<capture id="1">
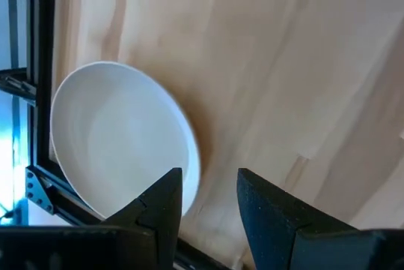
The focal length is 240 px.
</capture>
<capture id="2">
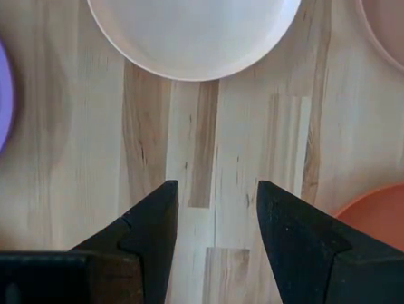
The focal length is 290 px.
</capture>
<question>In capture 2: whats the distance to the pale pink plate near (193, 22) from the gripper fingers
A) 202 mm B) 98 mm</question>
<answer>A</answer>
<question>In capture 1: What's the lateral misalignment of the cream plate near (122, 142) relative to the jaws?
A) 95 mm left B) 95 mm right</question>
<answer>A</answer>
